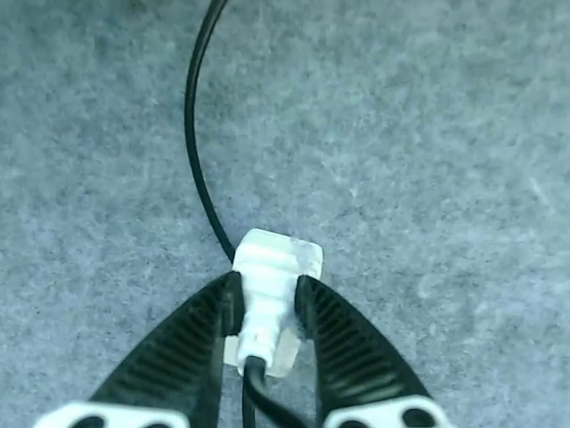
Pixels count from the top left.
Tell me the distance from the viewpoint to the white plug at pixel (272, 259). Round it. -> roughly 14 cm
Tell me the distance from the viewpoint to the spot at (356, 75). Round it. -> roughly 13 cm
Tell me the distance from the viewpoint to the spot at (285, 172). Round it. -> roughly 14 cm
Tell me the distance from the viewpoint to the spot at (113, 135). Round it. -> roughly 15 cm
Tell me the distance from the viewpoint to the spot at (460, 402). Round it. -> roughly 16 cm
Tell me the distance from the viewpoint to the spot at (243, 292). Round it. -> roughly 13 cm
